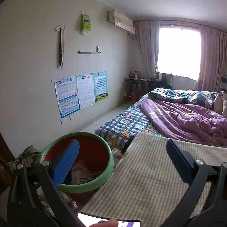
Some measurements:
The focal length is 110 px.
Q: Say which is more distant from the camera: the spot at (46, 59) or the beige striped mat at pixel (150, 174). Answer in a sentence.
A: My answer is the spot at (46, 59).
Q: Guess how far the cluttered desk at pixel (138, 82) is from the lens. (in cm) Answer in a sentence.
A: I'd say 286 centimetres.
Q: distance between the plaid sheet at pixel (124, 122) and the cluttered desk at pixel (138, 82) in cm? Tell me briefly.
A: Roughly 200 centimetres in a straight line.
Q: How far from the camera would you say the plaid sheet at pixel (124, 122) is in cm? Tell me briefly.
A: Looks like 121 centimetres.
